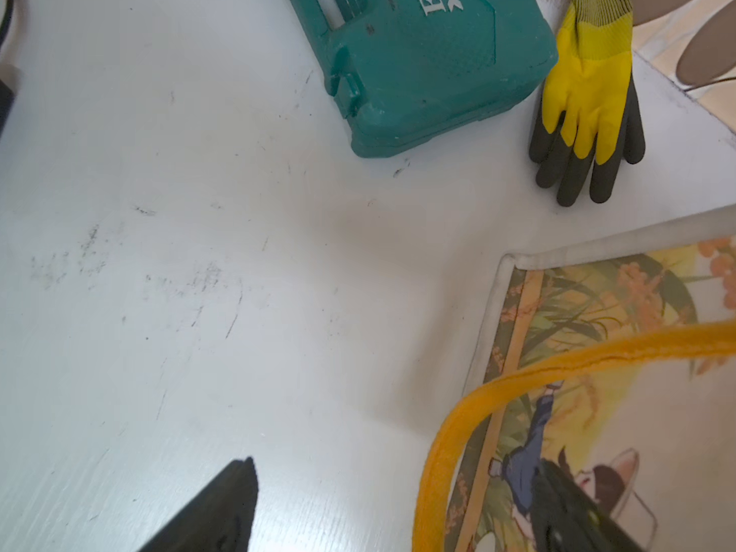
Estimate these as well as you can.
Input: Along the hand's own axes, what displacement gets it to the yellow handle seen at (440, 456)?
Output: 1.0 in right; 2.5 in down; 2.2 in forward
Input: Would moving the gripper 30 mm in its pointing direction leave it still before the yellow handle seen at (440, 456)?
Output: yes
